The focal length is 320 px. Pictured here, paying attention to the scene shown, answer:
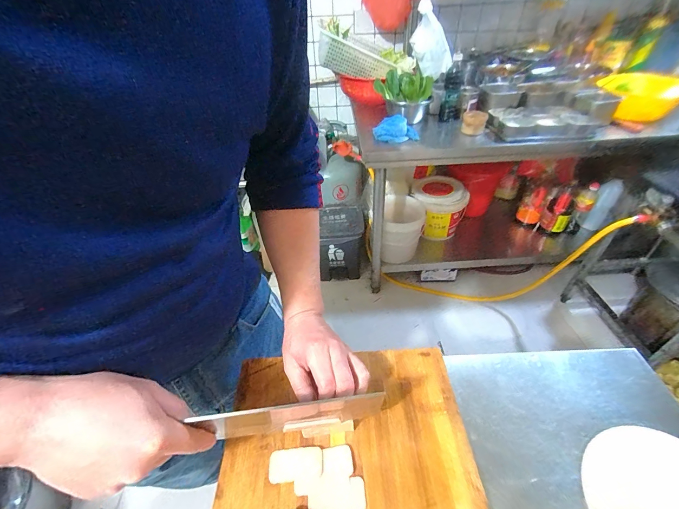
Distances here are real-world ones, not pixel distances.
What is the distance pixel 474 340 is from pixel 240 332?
130.8 cm

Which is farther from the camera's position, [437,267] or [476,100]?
[437,267]

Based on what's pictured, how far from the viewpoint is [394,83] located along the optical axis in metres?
1.264

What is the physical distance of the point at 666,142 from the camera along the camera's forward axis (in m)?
1.210

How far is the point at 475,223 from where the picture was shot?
6.783ft

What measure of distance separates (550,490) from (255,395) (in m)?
0.377

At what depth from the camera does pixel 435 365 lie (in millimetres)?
468

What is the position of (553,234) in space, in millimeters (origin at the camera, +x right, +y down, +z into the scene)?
(1150, -109, 1706)

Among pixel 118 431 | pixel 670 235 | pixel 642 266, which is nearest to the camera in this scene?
pixel 118 431

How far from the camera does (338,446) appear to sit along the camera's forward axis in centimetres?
38.6

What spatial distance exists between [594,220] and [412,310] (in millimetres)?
1006

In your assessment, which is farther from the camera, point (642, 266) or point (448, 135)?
point (642, 266)

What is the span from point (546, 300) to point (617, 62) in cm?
110.0

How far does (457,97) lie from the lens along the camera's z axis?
1.244 m

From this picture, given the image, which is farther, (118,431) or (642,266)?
(642,266)

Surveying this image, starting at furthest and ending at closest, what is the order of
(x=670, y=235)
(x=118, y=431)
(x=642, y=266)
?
(x=642, y=266)
(x=670, y=235)
(x=118, y=431)

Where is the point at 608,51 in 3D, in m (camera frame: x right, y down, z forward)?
(1.167, -0.882, 1.378)

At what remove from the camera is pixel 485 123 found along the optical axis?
1.177 metres

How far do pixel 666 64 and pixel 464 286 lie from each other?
1385 millimetres

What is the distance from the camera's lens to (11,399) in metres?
0.230

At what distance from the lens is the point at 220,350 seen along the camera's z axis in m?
0.492

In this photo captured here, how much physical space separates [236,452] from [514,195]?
1997 mm

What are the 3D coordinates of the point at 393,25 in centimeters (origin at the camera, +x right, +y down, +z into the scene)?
(21.0, -88.1, 122.3)
